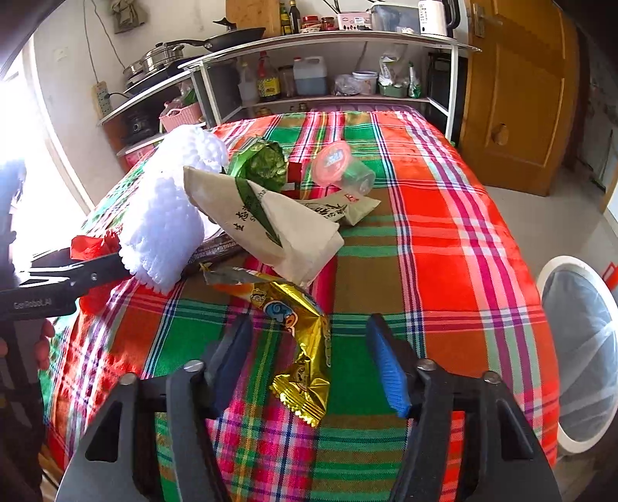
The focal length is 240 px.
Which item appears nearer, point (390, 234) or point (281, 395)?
point (281, 395)

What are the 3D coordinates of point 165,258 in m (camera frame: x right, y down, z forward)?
(-0.076, -0.001, 0.112)

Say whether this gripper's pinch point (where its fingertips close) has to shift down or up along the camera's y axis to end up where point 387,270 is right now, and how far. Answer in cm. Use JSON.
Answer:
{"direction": "up", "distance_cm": 3.0}

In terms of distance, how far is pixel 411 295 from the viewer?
132 millimetres

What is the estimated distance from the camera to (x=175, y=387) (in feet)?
0.197

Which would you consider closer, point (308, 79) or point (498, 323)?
point (498, 323)

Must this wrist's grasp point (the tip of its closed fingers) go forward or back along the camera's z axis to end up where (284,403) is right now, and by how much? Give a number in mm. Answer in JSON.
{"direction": "back", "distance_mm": 32}

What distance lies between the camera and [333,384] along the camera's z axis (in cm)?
10.7

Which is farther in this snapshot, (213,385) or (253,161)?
(253,161)

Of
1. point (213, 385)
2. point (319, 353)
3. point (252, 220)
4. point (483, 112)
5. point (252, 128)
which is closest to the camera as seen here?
point (213, 385)

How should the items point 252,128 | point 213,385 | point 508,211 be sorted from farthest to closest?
point 508,211, point 252,128, point 213,385

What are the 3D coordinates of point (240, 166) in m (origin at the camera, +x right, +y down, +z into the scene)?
(-0.046, -0.064, 0.150)

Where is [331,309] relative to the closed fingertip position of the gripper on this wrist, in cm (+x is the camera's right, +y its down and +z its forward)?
(1.3, -0.8, 0.6)

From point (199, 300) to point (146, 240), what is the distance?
64 mm

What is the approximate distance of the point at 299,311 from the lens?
11.3cm

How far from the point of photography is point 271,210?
110mm

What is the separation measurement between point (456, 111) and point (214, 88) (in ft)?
3.664

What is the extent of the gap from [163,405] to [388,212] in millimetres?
186

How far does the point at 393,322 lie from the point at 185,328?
0.423 feet

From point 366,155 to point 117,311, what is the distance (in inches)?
11.61

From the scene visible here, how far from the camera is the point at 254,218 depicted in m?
0.114

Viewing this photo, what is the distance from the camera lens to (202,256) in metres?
0.164

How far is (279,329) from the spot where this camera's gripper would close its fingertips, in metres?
0.017

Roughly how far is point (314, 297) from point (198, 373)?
8.6 cm

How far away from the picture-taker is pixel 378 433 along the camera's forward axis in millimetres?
87

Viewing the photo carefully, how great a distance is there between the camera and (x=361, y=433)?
0.291 ft

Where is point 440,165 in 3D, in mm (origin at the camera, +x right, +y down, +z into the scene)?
(149, -106, 221)
